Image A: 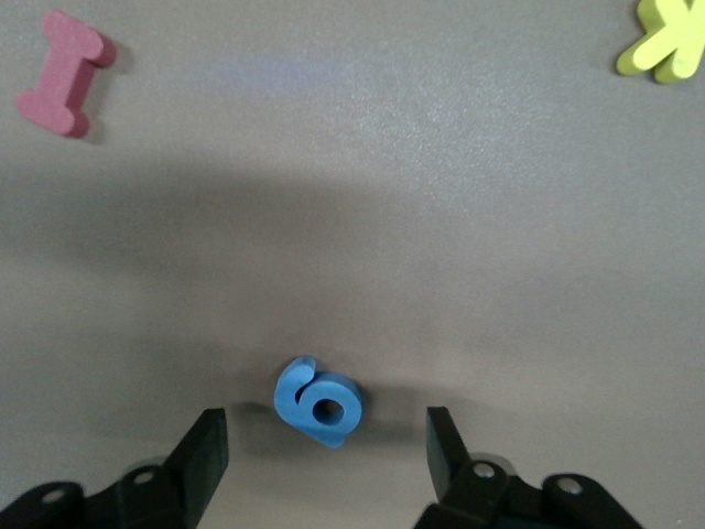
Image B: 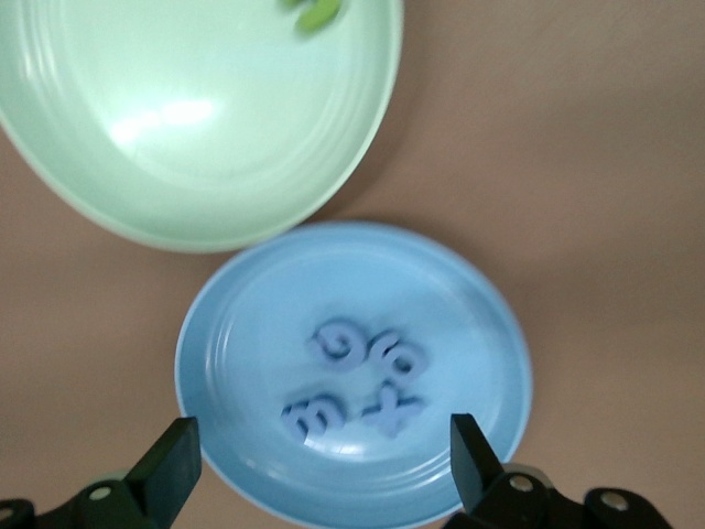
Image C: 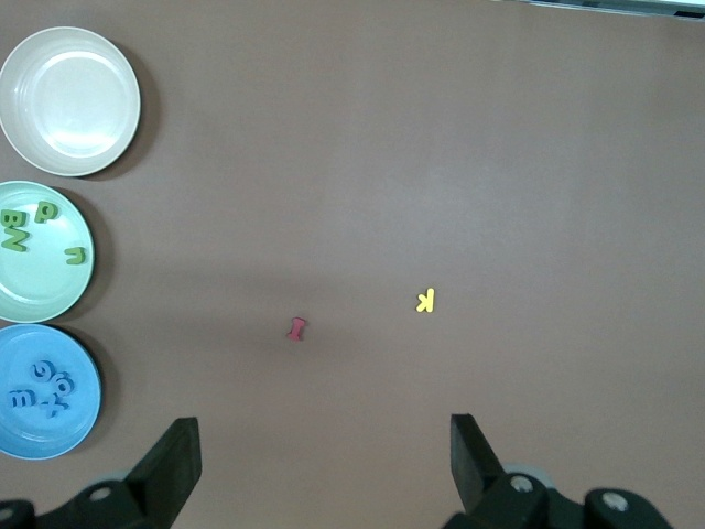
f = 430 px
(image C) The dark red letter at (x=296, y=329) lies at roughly 61 centimetres from the camera.
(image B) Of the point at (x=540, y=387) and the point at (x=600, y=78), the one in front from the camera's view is the point at (x=600, y=78).
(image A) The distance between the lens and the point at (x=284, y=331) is 15 centimetres.
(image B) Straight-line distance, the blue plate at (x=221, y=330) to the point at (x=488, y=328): 15 centimetres.
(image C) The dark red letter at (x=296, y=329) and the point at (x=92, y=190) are 35 centimetres apart.
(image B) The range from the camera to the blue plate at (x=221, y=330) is 25 centimetres.
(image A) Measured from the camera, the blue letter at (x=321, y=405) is 15 centimetres away.
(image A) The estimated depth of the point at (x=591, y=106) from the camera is 14 centimetres.
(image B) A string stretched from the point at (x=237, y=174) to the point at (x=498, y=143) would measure 14 centimetres.
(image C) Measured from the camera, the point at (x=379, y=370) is 61 centimetres away.
